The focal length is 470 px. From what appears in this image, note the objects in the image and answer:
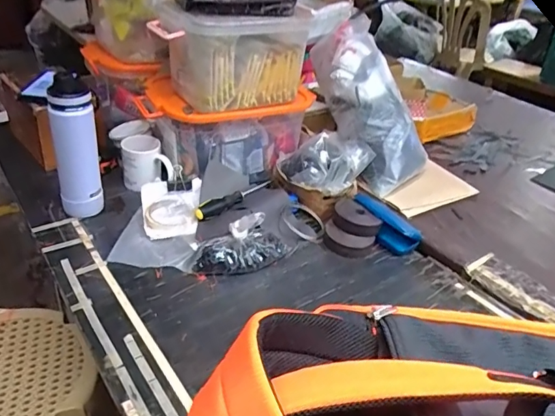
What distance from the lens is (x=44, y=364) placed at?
99.1 centimetres

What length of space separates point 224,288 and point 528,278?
535 mm

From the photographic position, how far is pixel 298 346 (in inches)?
15.62

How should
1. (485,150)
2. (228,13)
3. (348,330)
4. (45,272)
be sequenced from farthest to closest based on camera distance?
(45,272) → (485,150) → (228,13) → (348,330)

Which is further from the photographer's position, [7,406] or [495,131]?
[495,131]

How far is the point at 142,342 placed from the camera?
659mm

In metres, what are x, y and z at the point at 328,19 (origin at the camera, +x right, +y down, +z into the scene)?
(0.130, -0.480, 1.195)

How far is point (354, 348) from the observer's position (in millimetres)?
422

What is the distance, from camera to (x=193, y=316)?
28.01 inches

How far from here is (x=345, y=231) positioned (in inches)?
35.46

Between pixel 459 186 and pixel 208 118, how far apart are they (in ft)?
1.888

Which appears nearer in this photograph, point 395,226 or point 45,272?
point 395,226

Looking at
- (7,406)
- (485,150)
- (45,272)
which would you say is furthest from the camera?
(45,272)

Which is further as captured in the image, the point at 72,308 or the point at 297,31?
the point at 297,31

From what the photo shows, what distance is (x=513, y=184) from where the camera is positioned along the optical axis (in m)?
1.135

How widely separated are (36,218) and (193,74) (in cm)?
41.8

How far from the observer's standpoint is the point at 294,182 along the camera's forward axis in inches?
36.67

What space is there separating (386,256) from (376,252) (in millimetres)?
20

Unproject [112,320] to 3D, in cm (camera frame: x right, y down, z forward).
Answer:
(-24.9, 16.9, 69.2)

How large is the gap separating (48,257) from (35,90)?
0.374m

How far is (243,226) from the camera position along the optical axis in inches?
31.75

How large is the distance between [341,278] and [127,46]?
769 mm

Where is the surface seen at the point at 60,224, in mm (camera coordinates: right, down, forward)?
(-405, 30, 856)
